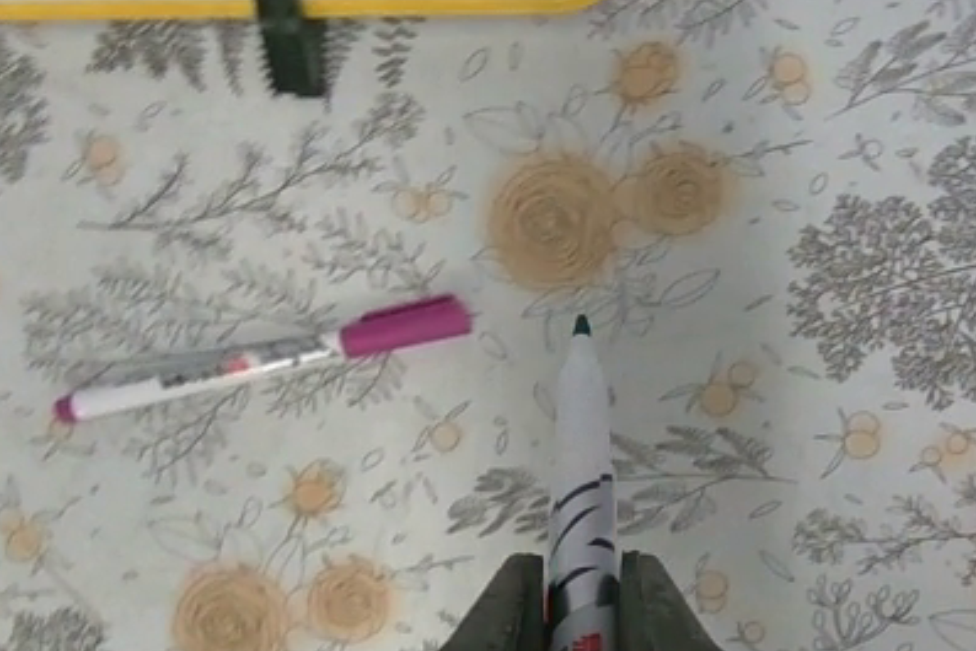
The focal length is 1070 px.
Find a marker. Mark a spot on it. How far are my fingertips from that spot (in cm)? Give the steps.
Where the fingertips would meet: pixel (581, 580), depth: about 14.9 cm
Marker: pixel (414, 325), depth: about 33.9 cm
Forward = object depth - fingertip depth = 33.9 - 14.9 = 19.0 cm
Right of the fingertips: about -5.4 cm
Down from the fingertips: about -5.8 cm
Total distance = sqrt(forward^2 + right^2 + down^2) = sqrt(19.0^2 + (-5.4)^2 + (-5.8)^2) = 20.6 cm
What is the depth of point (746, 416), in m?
0.343
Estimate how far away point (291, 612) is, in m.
0.356
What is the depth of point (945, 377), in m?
0.338
